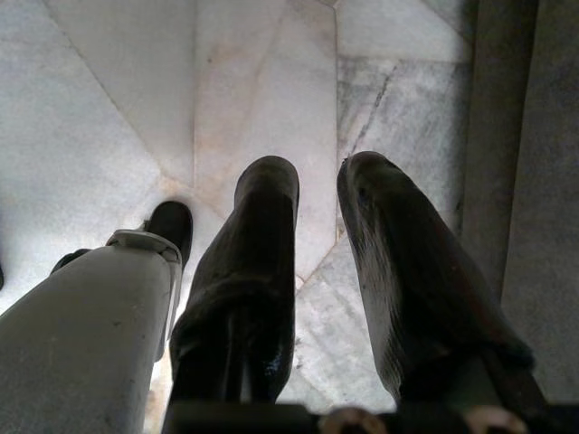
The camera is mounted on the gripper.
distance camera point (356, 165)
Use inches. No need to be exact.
Point (356, 165) sits about 4 inches away.

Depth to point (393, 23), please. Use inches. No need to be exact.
I'd estimate 26 inches.

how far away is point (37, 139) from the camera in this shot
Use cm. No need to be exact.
Point (37, 139) sits about 56 centimetres away.

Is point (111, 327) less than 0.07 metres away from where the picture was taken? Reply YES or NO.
NO

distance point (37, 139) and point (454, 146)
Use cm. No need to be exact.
Close to 72 centimetres.

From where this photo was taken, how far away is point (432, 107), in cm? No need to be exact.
Its depth is about 69 centimetres.

